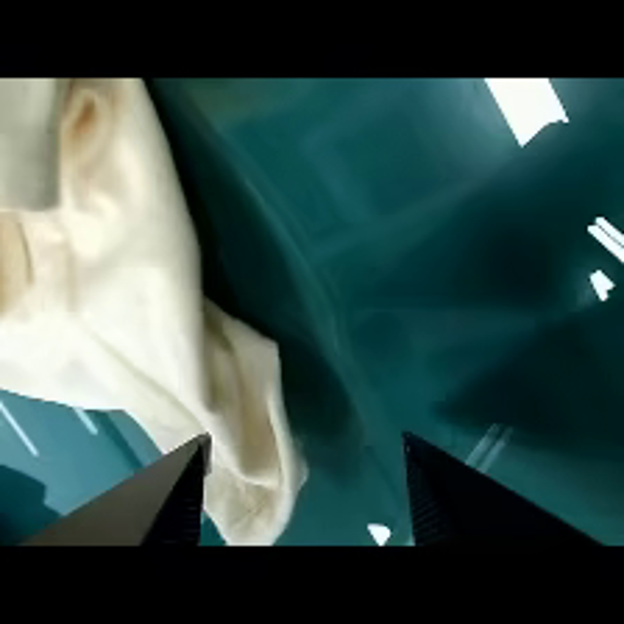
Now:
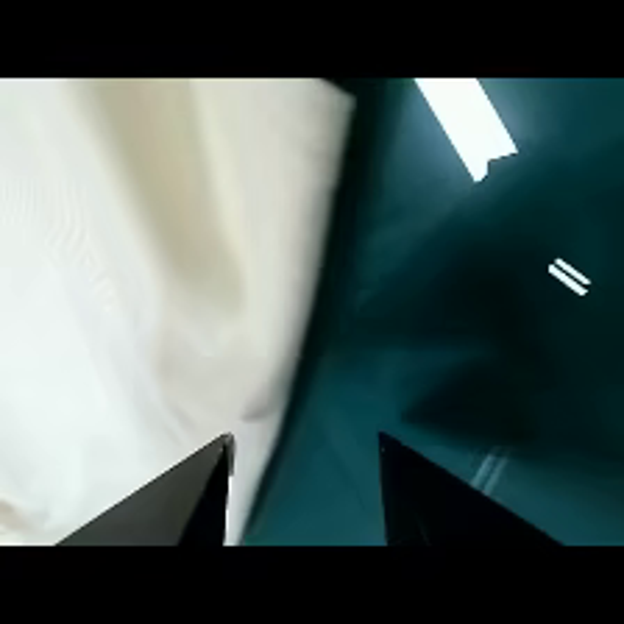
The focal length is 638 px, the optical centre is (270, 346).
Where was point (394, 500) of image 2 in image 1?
on the gripper
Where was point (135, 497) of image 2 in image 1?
on the gripper
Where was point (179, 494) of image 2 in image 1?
on the gripper
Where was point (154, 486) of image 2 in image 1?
on the gripper
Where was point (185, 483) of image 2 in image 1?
on the gripper
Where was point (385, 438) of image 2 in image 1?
on the gripper
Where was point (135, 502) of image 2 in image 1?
on the gripper
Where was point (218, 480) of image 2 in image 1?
on the gripper
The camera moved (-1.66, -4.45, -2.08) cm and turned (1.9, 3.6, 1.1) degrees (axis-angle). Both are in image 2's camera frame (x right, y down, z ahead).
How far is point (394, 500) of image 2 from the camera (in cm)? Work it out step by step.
Match in image 1: it moves with the camera, so can't triangulate
Depth: about 17.4 cm
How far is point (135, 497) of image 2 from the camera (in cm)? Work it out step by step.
Match in image 1: it moves with the camera, so can't triangulate
Depth: about 15.1 cm
